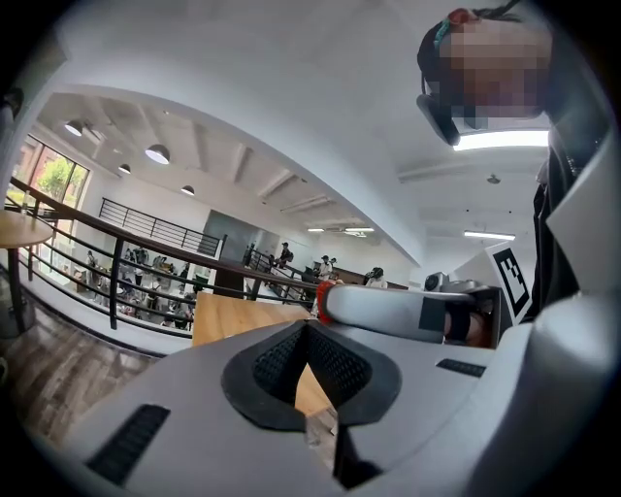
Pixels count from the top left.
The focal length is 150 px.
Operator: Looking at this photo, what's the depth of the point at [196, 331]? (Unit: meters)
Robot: Roughly 0.505 m from the viewpoint.
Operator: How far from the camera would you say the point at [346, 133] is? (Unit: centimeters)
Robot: Its depth is about 163.7 cm.
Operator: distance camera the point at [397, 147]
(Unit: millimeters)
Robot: The camera is 1893 mm from the point at [397, 147].
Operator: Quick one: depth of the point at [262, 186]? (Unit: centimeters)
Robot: It's about 538.0 cm away.
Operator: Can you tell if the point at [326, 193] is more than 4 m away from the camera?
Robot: no
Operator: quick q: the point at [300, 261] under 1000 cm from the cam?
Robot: yes
